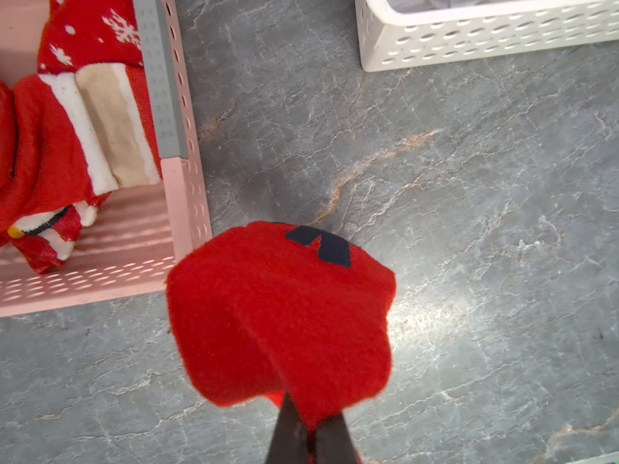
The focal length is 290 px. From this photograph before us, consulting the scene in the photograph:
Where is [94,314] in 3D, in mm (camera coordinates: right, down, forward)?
(-185, 66, 245)

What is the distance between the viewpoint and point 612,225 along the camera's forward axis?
25.3 centimetres

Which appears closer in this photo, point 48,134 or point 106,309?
point 48,134

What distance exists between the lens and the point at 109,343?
24.8 centimetres

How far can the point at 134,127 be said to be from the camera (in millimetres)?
202

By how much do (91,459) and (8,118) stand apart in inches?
10.68

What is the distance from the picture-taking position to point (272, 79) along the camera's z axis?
0.762 feet

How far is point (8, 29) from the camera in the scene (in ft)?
0.72

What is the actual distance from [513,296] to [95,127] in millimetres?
346

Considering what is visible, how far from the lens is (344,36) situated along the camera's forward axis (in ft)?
0.76

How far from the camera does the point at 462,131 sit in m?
0.24

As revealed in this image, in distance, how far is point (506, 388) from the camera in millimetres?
264

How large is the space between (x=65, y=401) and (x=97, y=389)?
1.21 inches

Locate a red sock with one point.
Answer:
[278, 309]

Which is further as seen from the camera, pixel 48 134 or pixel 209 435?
pixel 209 435

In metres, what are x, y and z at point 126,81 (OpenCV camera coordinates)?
(-0.121, -0.093, 0.189)

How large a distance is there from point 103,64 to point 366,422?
1.073 feet
